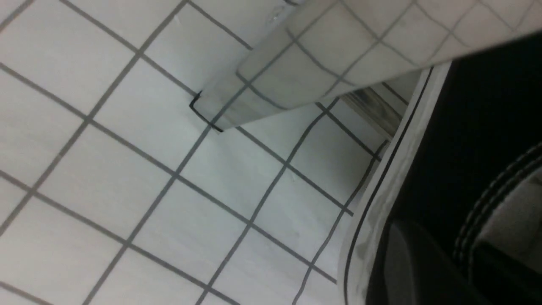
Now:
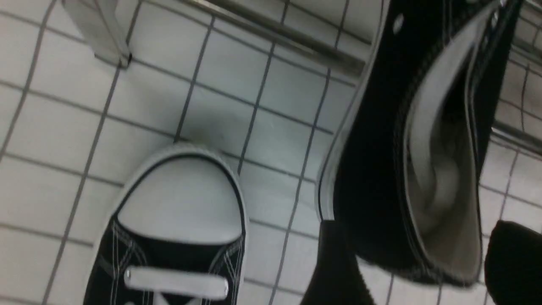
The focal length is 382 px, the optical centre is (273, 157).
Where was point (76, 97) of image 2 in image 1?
[149, 142]
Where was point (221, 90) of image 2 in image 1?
[314, 179]
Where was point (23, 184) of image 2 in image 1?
[41, 239]
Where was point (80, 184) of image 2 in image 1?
[115, 256]
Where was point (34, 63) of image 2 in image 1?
[110, 84]
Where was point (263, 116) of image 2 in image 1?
[348, 222]
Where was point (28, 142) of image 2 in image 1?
[67, 185]
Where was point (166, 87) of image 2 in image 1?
[256, 159]
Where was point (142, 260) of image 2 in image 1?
out of view
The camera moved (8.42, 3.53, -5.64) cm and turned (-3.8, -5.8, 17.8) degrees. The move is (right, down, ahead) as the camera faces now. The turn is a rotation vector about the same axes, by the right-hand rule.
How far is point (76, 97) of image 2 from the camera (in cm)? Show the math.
Match in image 1: (149, 142)
Lens distortion: small
Without the rotation = (149, 142) rotated by (3.8, 5.8, -17.8) degrees = (187, 150)
Disparity in x = 187 − 76 = 111 px
Pixels from centre = 187 − 273 = -86 px
Depth = (focal length × move right − pixels from centre × move ahead) ÷ disparity = (382 × 8.42 − (-86) × (-5.64)) ÷ 111 = (3216.44 − 485.04) ÷ 111 = 2731.4 ÷ 111 = 24.6 cm
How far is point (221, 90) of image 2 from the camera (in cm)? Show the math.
Match in image 1: (314, 179)
Lens distortion: small
Without the rotation = (314, 179) rotated by (3.8, 5.8, -17.8) degrees = (354, 134)
Disparity in x = 354 − 221 = 133 px
Pixels from centre = 354 − 273 = 81 px
Depth = (focal length × move right − pixels from centre × move ahead) ÷ disparity = (382 × 8.42 − 81 × (-5.64)) ÷ 133 = (3216.44 − (-456.84)) ÷ 133 = 3673.28 ÷ 133 = 27.6 cm
